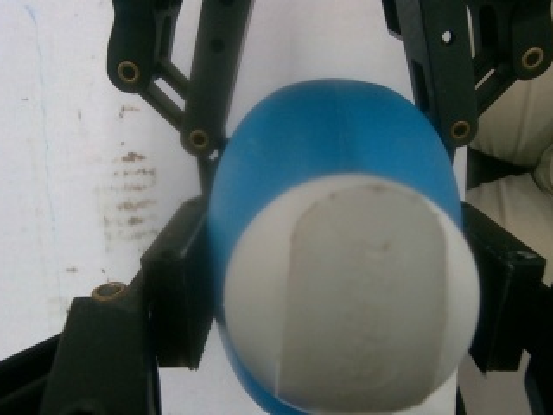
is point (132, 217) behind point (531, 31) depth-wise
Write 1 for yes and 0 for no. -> 1
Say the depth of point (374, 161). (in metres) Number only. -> 0.062
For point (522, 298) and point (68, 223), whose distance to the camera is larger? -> point (68, 223)
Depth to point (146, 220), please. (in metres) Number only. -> 0.273
